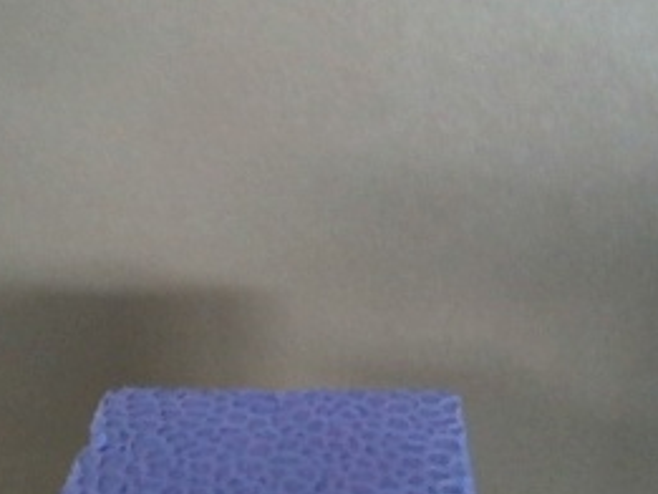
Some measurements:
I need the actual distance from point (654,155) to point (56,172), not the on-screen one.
0.144 metres

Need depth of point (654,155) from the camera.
0.242 metres

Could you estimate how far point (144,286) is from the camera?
0.232 metres

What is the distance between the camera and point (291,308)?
0.238 metres

